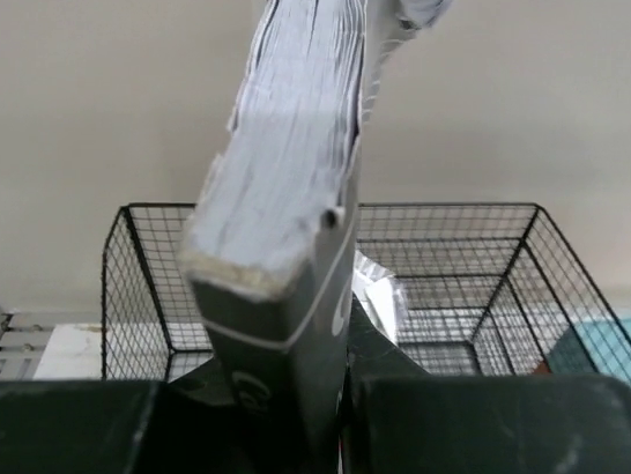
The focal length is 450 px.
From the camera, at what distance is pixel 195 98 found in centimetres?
40.5

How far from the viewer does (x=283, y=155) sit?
0.055m

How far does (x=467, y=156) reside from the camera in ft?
1.505

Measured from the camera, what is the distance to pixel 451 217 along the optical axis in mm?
506

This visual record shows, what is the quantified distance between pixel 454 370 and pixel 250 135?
588 millimetres

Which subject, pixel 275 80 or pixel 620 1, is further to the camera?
pixel 620 1

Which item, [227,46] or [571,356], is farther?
[571,356]

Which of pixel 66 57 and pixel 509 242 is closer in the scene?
pixel 66 57

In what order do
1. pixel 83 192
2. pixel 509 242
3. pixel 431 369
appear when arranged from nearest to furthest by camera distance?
1. pixel 83 192
2. pixel 509 242
3. pixel 431 369

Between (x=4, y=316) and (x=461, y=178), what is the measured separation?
2.032 ft

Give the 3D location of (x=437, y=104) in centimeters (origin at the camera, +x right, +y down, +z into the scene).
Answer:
(11.3, -12.3, 41.6)

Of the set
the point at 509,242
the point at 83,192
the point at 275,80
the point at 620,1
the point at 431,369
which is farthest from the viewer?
the point at 431,369

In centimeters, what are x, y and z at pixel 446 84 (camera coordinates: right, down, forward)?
(11.8, -13.6, 40.2)

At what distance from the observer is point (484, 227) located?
51.5 centimetres

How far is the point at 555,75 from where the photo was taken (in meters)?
0.399

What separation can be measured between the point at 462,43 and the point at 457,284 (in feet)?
0.995

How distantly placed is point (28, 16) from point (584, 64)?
18.00 inches

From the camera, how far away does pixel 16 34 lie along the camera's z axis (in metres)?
0.363

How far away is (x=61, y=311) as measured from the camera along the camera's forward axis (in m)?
0.623

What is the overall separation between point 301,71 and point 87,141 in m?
0.432

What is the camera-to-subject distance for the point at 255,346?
0.167 ft

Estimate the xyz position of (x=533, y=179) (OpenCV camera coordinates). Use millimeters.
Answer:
(239, -63, 485)

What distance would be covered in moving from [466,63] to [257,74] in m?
0.376
